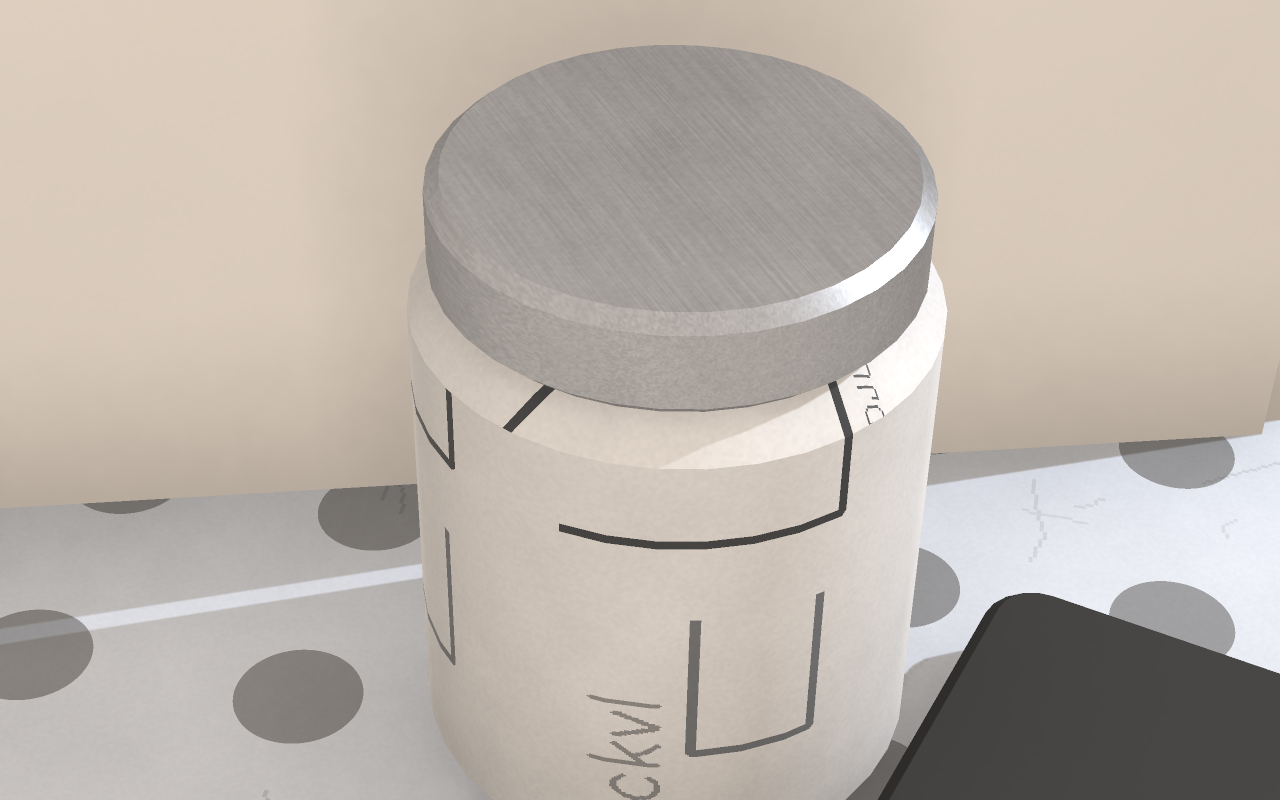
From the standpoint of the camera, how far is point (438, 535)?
1.038 ft

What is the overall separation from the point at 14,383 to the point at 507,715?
0.108 meters

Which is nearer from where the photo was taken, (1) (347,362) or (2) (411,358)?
(2) (411,358)

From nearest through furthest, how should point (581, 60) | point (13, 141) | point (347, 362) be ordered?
1. point (581, 60)
2. point (13, 141)
3. point (347, 362)

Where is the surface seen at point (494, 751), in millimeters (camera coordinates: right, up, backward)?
(-20, -49, -329)

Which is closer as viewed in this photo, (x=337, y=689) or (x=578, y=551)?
(x=578, y=551)

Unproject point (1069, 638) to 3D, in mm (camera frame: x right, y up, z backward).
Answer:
(65, -36, -355)

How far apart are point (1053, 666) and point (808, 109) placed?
9.6 centimetres

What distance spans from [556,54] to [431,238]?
0.065 meters

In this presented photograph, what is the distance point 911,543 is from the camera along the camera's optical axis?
319mm

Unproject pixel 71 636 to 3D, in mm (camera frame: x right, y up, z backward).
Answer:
(-89, -37, -369)

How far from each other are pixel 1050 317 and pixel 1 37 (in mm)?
172

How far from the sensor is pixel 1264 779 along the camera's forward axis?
0.333 meters

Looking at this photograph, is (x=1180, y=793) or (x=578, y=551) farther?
(x=1180, y=793)

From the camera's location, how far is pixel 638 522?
29.0 cm

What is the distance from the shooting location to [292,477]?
395 mm

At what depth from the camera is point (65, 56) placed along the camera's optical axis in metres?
0.341

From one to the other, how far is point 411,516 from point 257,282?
0.049 m

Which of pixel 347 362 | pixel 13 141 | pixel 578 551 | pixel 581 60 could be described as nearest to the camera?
pixel 578 551

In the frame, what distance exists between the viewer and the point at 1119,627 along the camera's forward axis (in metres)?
0.357

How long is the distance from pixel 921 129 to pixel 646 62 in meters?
0.062

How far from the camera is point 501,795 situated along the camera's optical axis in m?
0.334

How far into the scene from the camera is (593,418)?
0.286m
